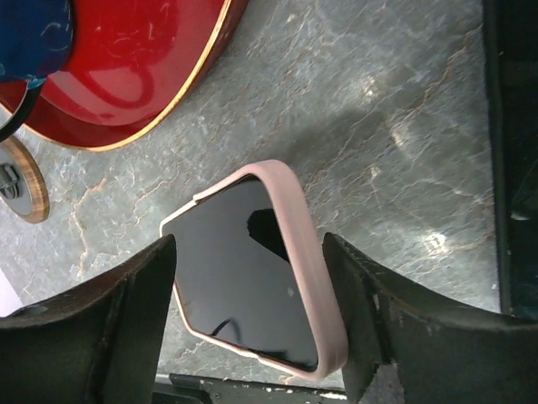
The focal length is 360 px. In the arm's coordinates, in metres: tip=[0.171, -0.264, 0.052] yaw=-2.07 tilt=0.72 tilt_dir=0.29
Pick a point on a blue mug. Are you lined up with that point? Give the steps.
Blue mug: pixel (14, 24)
Where the gripper would land if lowered straight down: (293, 208)
Error right in the picture: about -0.140 m
Error up in the picture: about 0.090 m
Picture right, in the arm's axes = (cos(yaw), sin(yaw)) = (cos(-2.07), sin(-2.07)) = (-0.479, -0.878)
Picture up, in the arm's axes = (-sin(yaw), cos(yaw)) = (0.878, -0.479)
Move = error right * picture right + error up * picture up = -0.140 * (-0.479, -0.878) + 0.090 * (0.878, -0.479) = (0.146, 0.080) m
Target = tip + move = (0.171, -0.264) + (0.146, 0.080) = (0.317, -0.184) m
Distance to move = sqrt(0.146^2 + 0.080^2) = 0.166 m
Lined up (within 0.02 m)? 0.166 >= 0.02, so no
